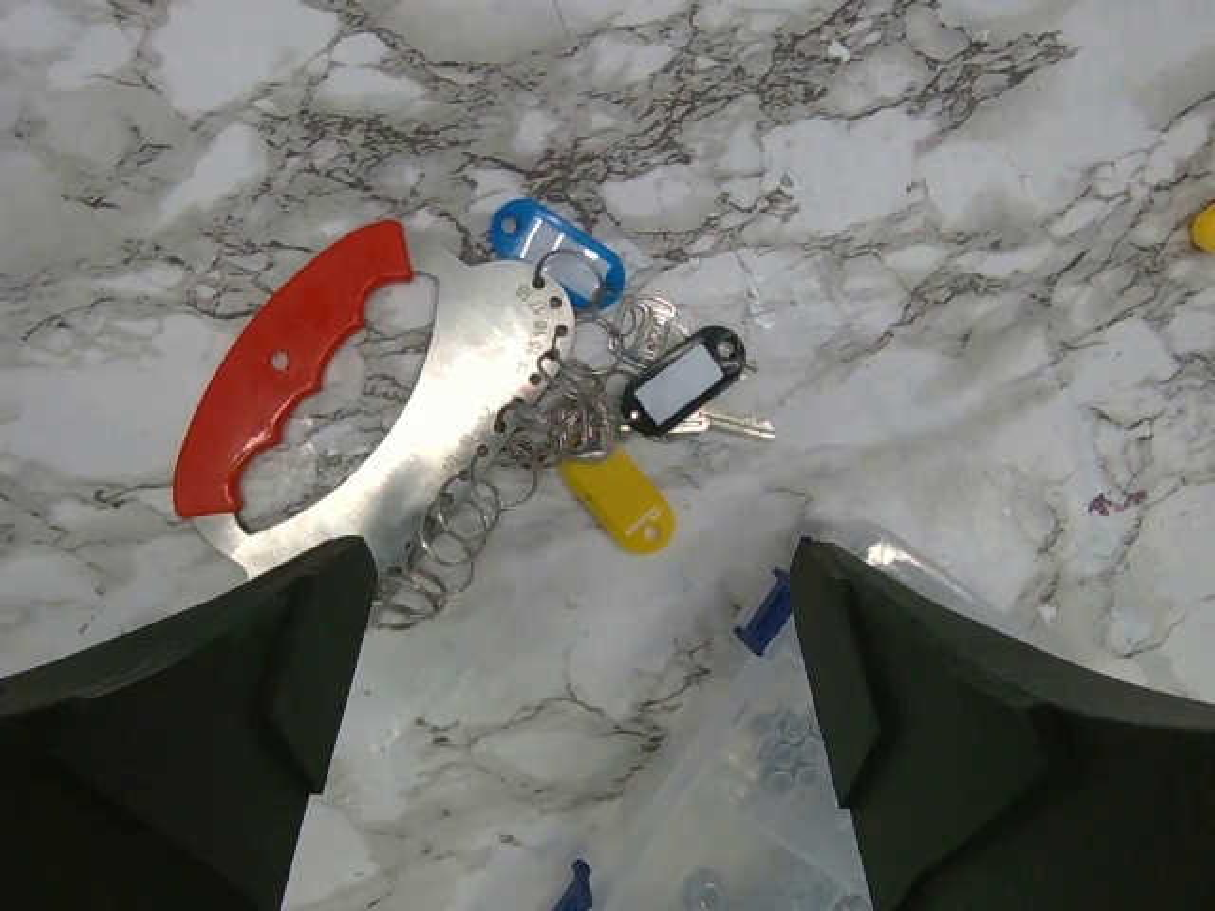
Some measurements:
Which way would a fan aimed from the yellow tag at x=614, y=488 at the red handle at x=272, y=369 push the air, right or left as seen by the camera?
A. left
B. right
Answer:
A. left
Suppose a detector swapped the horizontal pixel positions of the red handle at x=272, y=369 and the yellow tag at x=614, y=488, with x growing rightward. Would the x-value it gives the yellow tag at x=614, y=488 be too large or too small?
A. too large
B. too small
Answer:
B. too small
